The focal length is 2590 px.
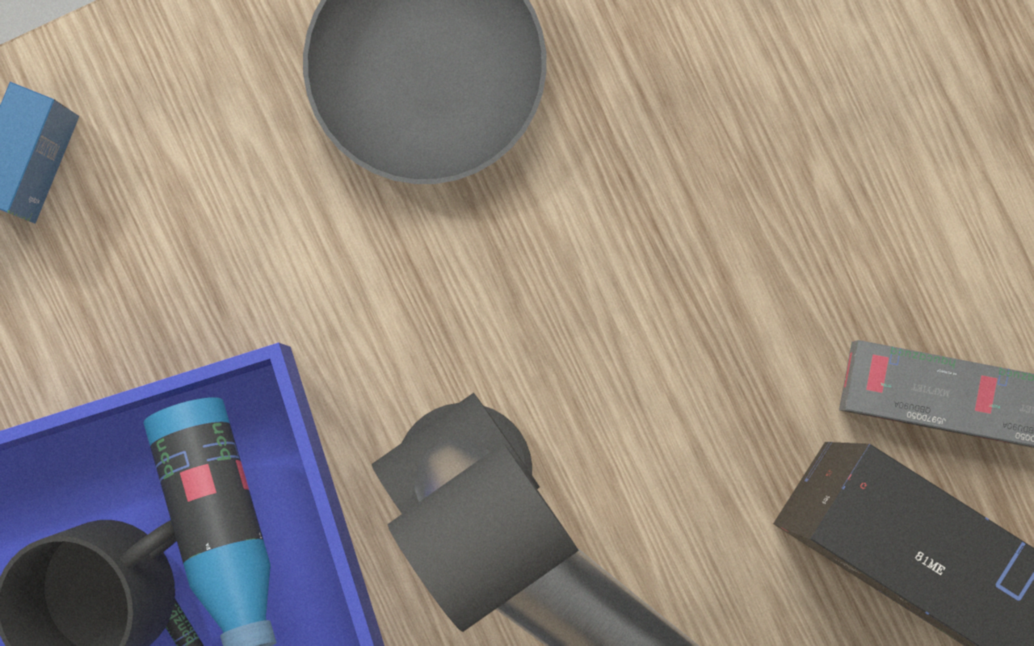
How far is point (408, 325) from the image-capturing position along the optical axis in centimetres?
159.9

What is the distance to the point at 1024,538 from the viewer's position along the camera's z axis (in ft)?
5.217

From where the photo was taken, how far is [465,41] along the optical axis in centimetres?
160.1

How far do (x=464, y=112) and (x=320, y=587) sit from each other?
1.003ft

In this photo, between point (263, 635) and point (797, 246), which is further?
point (797, 246)

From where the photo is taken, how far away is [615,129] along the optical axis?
160.3cm

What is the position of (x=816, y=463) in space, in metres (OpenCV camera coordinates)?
(0.181, 0.085, 1.563)

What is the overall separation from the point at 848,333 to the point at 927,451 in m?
0.087

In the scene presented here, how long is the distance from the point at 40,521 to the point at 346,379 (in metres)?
0.207

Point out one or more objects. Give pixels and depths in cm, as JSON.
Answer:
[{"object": "bottle", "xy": [213, 517], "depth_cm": 148.4}, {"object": "mug", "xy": [88, 588], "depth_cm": 158.0}]

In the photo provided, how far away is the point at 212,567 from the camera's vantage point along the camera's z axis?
1478 mm

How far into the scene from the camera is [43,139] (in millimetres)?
1534

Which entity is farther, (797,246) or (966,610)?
(797,246)

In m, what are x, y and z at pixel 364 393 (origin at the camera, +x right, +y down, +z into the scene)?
(-0.094, 0.044, 1.597)

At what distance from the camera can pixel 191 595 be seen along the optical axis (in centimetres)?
159.0

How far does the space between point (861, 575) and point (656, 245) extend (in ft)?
0.870

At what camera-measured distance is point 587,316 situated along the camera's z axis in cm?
159.8

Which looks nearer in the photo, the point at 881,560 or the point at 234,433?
the point at 881,560
